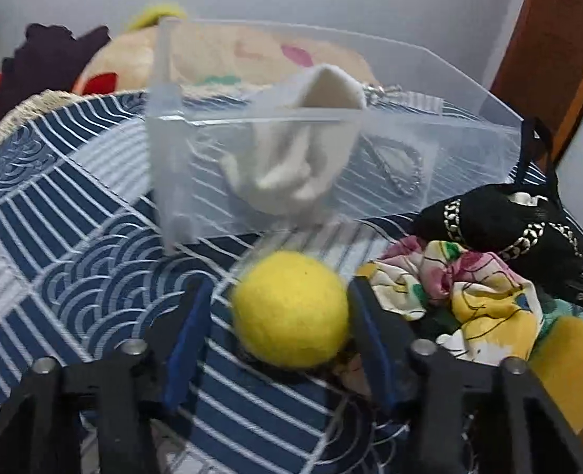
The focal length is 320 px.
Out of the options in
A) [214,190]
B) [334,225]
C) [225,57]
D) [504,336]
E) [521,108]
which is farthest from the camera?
[521,108]

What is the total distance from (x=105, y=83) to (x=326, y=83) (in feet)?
1.678

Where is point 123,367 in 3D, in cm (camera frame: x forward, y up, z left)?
(6.7, -3.3, 4.0)

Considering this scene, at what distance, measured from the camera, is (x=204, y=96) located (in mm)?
261

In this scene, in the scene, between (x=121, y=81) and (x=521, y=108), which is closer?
(x=121, y=81)

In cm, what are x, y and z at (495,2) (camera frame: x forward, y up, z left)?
(139.9, 150.2, -139.5)

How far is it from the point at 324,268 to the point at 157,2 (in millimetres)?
1499

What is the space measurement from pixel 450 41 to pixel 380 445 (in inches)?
86.20

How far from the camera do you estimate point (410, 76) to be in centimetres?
29.8

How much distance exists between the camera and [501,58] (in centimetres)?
169.1

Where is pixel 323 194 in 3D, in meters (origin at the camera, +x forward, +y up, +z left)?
(0.162, 0.021, -0.016)

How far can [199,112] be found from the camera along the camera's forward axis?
10.5 cm

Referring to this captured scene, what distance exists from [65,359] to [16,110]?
0.262 metres

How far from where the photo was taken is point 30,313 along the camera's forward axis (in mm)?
113

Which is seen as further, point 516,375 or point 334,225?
point 334,225

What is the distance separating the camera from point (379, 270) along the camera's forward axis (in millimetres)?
145

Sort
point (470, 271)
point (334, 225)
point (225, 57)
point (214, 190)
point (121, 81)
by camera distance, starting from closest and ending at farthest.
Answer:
point (470, 271), point (214, 190), point (334, 225), point (225, 57), point (121, 81)

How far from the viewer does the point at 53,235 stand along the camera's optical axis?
14.2 cm

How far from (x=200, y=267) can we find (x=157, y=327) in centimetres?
6.7

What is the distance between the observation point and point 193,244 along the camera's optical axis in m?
0.159

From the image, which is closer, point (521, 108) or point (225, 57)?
point (225, 57)

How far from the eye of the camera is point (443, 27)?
1.497 meters

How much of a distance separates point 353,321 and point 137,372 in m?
0.069
